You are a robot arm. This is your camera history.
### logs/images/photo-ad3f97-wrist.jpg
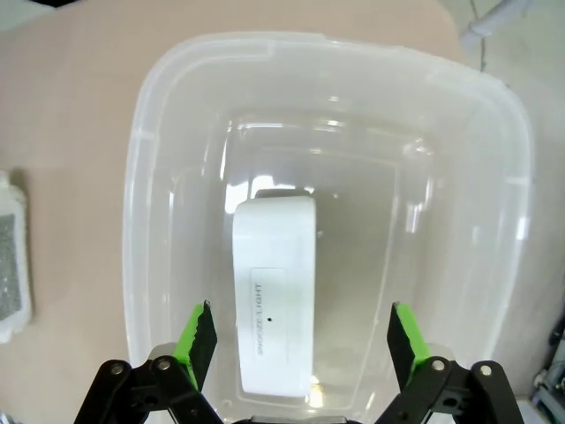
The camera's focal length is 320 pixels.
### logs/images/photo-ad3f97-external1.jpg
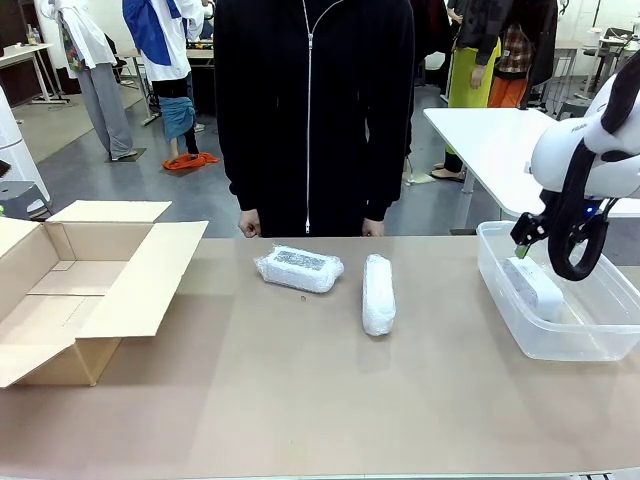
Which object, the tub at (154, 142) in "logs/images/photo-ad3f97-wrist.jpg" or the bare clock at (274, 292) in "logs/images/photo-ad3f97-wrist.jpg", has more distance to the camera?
The bare clock
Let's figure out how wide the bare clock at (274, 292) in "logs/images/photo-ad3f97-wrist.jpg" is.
About 1.8 in
